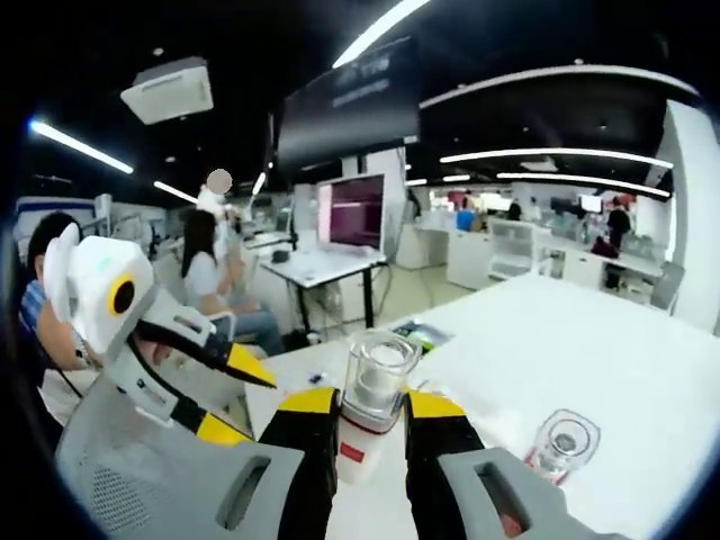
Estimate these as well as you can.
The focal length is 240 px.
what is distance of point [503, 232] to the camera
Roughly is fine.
6 feet
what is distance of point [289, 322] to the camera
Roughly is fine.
6 feet
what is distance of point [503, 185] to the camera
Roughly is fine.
16 feet
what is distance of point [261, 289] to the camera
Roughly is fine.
5 feet
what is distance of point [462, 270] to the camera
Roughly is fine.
10 feet
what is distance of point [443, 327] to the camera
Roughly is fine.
2 feet
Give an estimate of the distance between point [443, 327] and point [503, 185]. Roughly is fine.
19 feet
